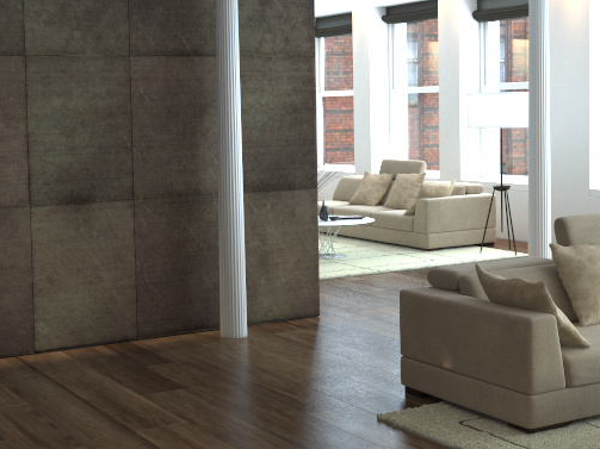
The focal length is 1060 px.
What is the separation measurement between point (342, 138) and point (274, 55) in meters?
8.21

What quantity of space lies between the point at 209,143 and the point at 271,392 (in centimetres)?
222

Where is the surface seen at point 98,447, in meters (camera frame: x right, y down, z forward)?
(-0.97, 1.08, 5.09)

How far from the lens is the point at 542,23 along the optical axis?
29.1 ft

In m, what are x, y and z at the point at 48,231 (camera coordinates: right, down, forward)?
(-1.69, 0.05, 7.01)

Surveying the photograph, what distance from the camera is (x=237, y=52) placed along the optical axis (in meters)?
7.35

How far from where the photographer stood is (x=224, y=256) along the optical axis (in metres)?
7.46

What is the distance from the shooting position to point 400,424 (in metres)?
5.43

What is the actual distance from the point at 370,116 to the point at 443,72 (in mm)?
1634

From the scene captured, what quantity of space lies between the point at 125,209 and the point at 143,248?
315 mm

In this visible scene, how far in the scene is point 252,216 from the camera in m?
7.85

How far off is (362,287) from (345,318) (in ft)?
4.61

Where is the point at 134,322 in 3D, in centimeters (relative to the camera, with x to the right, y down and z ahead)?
(-117, 69, 741)

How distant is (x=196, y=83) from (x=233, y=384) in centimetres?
234

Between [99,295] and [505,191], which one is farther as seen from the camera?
[505,191]

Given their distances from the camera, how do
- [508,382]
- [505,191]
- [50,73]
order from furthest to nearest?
[505,191]
[50,73]
[508,382]

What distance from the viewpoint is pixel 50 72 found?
272 inches

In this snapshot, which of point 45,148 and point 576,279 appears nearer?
point 576,279

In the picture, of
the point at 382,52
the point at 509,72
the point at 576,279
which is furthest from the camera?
the point at 382,52

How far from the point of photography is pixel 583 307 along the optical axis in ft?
19.6

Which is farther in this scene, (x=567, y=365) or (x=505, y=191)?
(x=505, y=191)

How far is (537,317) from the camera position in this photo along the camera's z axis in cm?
522

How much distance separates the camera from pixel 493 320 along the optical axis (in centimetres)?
538
